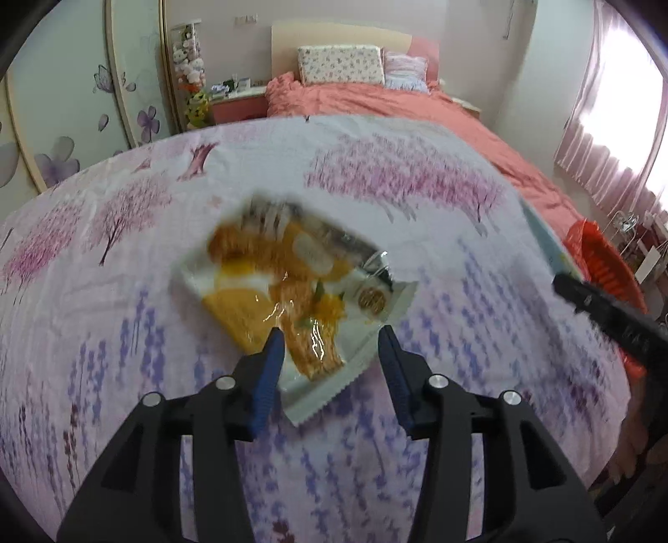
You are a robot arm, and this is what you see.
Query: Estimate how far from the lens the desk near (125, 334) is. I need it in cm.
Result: Around 13 cm.
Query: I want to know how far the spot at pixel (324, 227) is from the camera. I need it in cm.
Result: Around 16 cm.
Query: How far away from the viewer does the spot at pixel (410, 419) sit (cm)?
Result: Around 6 cm.
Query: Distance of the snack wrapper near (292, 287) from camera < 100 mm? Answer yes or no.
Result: No.
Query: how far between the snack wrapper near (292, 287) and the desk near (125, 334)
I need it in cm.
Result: Around 13 cm.
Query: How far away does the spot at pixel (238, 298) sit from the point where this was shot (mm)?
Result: Around 142 mm.
